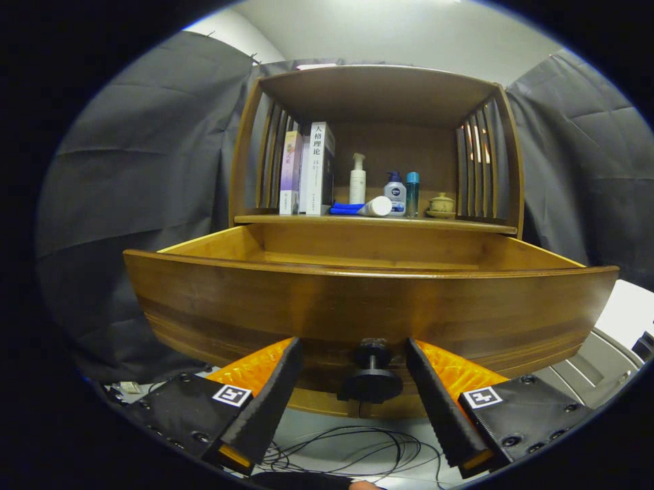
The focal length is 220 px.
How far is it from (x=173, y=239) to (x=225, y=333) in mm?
846

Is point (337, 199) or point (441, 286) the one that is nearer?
point (441, 286)

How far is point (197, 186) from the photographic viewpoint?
840 mm

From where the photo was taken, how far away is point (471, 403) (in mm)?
48

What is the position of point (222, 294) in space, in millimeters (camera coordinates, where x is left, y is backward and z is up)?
(77, -147, -39)

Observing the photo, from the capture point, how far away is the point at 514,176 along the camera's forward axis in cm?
28.7

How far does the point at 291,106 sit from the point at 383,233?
51.1cm

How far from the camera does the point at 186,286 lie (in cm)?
15.4

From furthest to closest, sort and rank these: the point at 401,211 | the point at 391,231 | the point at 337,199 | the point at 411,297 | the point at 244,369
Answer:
the point at 337,199, the point at 401,211, the point at 391,231, the point at 411,297, the point at 244,369

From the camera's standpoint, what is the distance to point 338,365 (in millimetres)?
141

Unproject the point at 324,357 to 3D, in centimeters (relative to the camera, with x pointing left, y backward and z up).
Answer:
(0.5, -14.1, -9.2)

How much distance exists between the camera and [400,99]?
457 millimetres

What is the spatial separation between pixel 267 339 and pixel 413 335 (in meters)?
0.10

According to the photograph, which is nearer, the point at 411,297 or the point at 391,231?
the point at 411,297

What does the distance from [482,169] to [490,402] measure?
571 mm

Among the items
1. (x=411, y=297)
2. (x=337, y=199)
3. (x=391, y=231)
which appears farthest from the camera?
(x=337, y=199)

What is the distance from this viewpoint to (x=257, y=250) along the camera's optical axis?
18.66 inches

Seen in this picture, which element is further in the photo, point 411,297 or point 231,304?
point 231,304

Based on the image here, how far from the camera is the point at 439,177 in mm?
623

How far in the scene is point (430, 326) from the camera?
123 mm

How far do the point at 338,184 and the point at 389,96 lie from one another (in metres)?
0.36

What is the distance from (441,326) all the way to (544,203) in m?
1.16

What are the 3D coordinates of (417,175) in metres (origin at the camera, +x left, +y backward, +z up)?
(-0.240, -0.551, 0.222)
